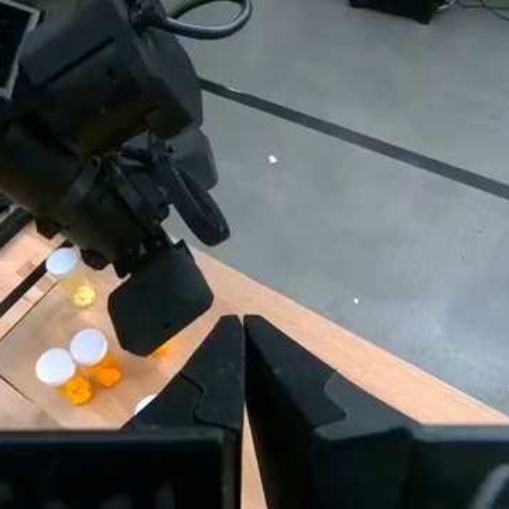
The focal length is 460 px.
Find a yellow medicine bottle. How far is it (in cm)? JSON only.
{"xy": [64, 263], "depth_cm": 37.7}
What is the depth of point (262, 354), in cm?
8.4
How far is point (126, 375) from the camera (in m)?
0.38
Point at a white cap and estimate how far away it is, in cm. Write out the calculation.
Location: (89, 341)
Endpoints: (75, 360), (102, 333)
Size in the image = √((102 − 75)² + (360 − 333)²) = 38 px
Real size ≈ 2.6 cm
Distance from the camera = focal length × real size ÷ size in the image = 460 × 2.6 ÷ 38 = 31.5 cm
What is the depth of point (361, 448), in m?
0.05
